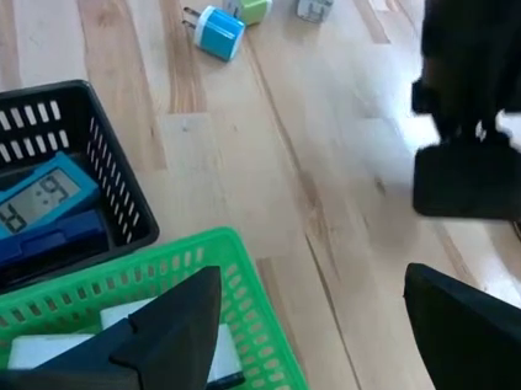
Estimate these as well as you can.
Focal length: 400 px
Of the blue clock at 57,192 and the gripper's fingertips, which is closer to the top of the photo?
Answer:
the blue clock at 57,192
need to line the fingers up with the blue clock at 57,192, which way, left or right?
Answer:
left
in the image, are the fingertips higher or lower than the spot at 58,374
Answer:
higher
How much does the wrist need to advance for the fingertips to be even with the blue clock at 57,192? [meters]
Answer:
0.138
